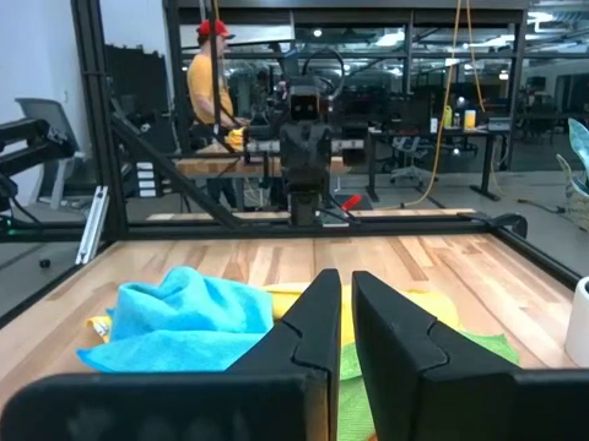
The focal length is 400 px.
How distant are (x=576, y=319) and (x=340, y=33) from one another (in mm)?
5149

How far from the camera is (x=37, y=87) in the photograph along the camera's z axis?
11.101 ft

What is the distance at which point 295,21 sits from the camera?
5.027 m

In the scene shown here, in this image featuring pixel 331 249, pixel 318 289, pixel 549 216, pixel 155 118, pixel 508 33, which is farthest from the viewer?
pixel 508 33

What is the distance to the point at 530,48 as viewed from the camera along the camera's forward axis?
14.320 feet

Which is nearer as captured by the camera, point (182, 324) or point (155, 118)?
point (182, 324)

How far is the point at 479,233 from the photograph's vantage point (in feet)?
2.525

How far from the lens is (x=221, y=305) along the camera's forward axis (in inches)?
17.53

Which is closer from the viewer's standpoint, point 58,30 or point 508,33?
point 58,30

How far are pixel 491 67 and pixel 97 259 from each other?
16.256 feet

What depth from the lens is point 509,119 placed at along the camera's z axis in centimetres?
431.5

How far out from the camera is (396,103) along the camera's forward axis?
4.226 metres

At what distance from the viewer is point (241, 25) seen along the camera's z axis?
509.2 cm

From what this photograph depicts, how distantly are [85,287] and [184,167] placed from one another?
1.256 meters

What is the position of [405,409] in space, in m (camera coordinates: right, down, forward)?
(0.018, 0.030, 0.063)

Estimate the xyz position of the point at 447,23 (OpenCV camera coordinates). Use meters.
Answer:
(1.802, -2.319, 4.578)

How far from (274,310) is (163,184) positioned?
158.5 cm

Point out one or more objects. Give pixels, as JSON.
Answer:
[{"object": "person", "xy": [206, 86]}]
